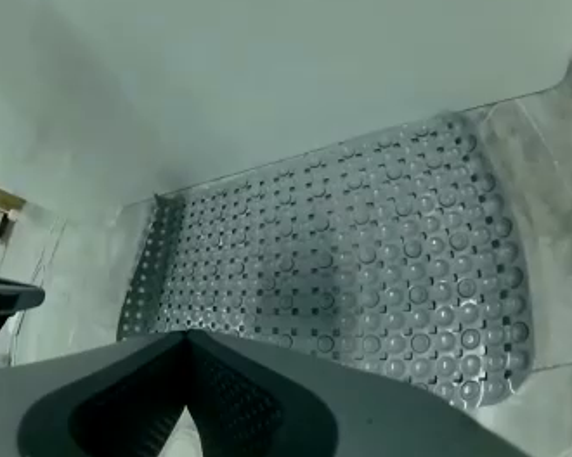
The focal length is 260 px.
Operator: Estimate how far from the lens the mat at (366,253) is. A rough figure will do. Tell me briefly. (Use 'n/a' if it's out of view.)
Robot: Roughly 14 inches from the viewpoint.
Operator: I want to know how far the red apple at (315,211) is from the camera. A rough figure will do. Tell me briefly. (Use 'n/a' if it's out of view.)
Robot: n/a
